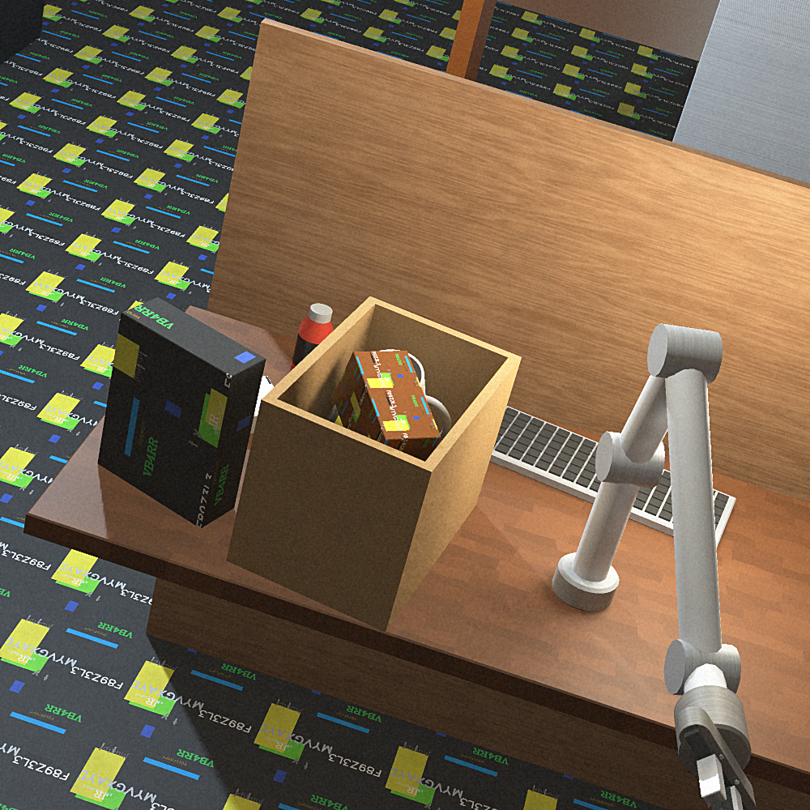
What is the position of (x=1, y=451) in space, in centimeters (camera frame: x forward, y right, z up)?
(317.4, -77.5, -8.9)

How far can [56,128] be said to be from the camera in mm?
4434

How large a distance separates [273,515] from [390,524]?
14.0 cm

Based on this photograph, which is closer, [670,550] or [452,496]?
[452,496]

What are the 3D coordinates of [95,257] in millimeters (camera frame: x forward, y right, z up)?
(3890, -729, 346)

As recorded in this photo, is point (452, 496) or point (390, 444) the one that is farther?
point (452, 496)

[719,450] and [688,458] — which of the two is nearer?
[688,458]

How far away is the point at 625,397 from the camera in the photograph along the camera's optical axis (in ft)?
7.912

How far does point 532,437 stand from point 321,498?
50.3 centimetres

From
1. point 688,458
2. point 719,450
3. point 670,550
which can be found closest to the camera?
point 688,458

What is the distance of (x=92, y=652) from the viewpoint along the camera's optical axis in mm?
2765

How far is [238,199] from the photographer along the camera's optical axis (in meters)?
2.398

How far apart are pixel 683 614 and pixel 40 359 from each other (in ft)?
6.818

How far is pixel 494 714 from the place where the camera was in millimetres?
2748

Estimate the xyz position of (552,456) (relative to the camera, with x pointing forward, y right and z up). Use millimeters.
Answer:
(2180, 194, -68)

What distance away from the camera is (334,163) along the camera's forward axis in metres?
2.337

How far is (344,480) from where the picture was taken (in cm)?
175.7

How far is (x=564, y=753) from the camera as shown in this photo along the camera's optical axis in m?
2.755

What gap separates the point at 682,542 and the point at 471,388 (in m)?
0.381

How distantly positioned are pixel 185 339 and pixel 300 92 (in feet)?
1.949

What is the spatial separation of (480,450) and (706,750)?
516 mm

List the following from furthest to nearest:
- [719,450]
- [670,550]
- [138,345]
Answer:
[719,450], [670,550], [138,345]

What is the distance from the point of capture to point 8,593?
9.320ft
